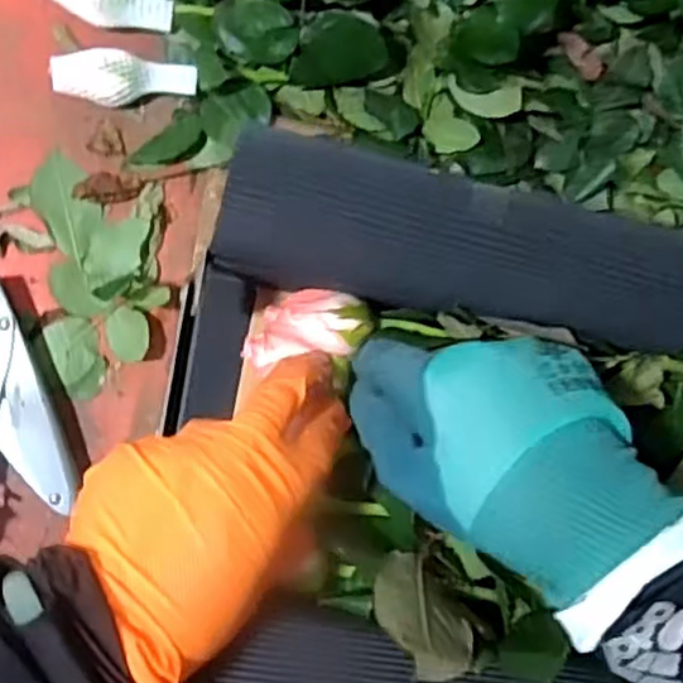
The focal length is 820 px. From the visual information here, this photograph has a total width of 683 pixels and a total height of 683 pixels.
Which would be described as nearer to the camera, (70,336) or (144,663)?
(144,663)

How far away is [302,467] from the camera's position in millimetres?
333

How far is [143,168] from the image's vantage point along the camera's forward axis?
501 millimetres

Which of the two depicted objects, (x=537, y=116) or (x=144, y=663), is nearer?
(x=144, y=663)

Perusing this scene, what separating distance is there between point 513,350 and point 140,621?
7.24 inches

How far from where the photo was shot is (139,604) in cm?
27.8

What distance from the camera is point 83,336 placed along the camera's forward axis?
0.495 meters

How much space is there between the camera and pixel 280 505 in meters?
0.317

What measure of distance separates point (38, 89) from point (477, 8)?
0.261 m

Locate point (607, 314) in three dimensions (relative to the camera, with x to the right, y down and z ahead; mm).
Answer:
(108, -10, 359)

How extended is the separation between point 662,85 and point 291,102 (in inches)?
8.87

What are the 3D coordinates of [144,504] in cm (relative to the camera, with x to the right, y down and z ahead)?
(-7.4, 6.1, 29.6)

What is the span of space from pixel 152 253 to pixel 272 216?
191mm

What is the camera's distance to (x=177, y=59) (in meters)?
0.506

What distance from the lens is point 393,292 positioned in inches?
14.19

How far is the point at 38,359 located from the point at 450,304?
0.865 feet

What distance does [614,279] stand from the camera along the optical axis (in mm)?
348

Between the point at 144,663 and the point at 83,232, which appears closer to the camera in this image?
the point at 144,663

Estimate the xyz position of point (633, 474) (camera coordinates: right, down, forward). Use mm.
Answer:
(112, 53, 338)

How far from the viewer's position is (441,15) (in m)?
0.499

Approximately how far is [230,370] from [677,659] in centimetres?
22.6
